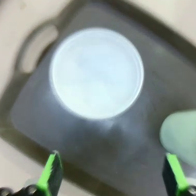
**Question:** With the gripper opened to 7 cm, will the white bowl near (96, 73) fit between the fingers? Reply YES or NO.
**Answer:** NO.

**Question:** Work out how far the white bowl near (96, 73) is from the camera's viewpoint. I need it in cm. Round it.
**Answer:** 25 cm.

